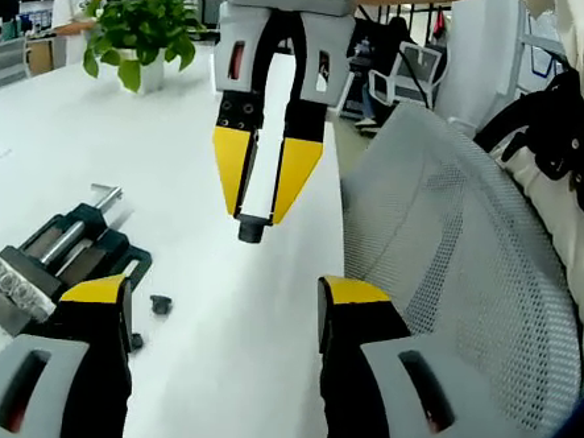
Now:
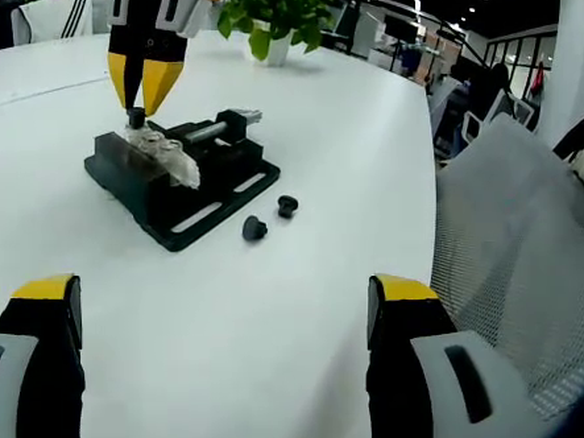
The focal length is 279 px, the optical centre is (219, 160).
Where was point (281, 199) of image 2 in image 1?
[152, 298]
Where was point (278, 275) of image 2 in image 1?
[164, 381]
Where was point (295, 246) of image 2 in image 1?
[176, 344]
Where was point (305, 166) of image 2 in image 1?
[180, 234]
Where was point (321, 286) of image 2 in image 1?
[209, 383]
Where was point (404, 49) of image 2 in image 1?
hidden
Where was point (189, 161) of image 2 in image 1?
[43, 297]
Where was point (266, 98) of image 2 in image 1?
[140, 144]
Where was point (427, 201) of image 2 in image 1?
[330, 223]
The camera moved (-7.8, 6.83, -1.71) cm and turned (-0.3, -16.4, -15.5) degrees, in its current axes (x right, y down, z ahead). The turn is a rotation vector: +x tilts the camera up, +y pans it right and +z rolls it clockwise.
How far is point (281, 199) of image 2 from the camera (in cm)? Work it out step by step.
In image 1: (152, 298)
Lens distortion: too large to triangulate
Depth ≈ 23.6 cm
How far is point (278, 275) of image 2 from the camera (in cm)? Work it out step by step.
In image 1: (164, 381)
Lens distortion: too large to triangulate
Depth ≈ 18.1 cm
